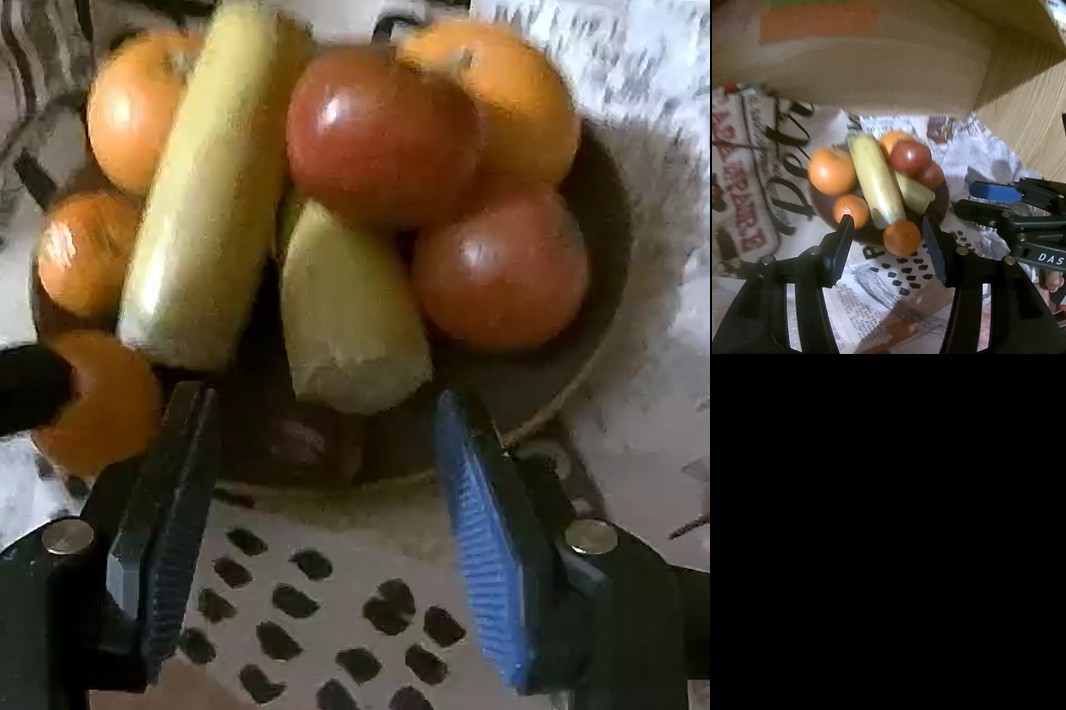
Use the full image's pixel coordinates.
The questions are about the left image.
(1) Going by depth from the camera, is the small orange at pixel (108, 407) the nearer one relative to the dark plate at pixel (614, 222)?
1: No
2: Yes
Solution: 2: Yes
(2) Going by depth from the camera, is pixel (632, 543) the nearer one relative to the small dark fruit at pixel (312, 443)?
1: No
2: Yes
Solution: 2: Yes
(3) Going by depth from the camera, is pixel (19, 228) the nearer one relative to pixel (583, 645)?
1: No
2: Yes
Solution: 1: No
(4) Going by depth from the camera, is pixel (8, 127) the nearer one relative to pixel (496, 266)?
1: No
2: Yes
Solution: 1: No
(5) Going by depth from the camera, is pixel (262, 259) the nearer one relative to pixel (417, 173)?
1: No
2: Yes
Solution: 1: No
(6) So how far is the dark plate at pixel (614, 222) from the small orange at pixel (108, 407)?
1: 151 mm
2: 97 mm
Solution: 1: 151 mm
